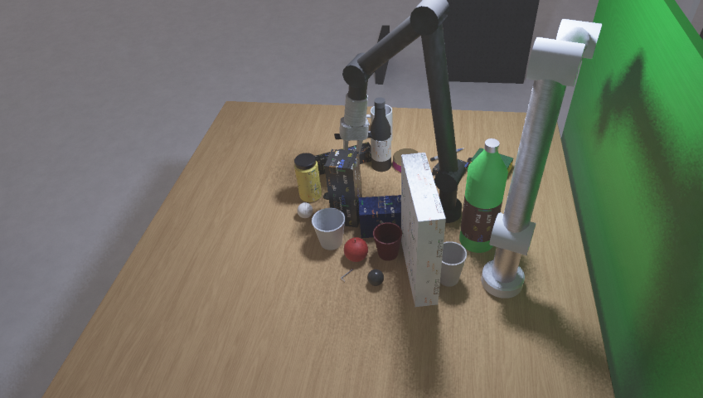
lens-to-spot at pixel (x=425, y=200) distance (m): 1.01
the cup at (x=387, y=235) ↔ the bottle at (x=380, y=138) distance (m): 0.30
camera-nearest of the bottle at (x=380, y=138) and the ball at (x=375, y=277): ball
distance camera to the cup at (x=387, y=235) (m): 1.28
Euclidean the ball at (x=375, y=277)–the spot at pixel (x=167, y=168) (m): 1.81
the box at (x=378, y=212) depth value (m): 1.27
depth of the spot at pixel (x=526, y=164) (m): 0.96
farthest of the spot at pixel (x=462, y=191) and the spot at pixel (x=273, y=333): spot at pixel (x=462, y=191)
